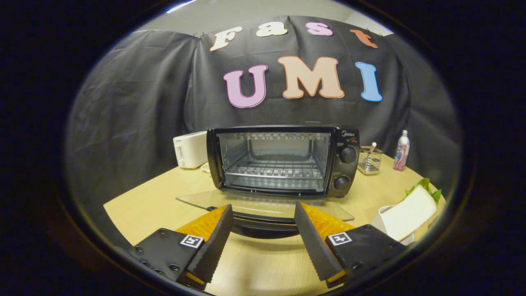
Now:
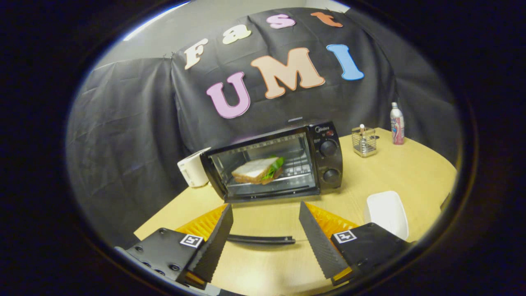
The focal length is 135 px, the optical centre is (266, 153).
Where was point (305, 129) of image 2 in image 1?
[332, 130]
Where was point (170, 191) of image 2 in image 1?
[155, 167]
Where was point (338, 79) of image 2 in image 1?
[357, 97]
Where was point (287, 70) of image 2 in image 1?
[311, 75]
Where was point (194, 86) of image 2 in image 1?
[213, 68]
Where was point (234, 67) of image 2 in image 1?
[259, 59]
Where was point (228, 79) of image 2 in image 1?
[250, 70]
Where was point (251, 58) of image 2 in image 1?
[279, 55]
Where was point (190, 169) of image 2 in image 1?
[185, 148]
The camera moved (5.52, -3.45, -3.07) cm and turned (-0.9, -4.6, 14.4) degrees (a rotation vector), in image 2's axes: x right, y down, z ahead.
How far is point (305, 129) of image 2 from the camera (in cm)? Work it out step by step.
Match in image 1: (332, 130)
Lens distortion: too large to triangulate
Estimated depth ≈ 26.7 cm
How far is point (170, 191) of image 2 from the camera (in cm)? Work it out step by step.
Match in image 1: (155, 167)
Lens distortion: too large to triangulate
Estimated depth ≈ 70.6 cm
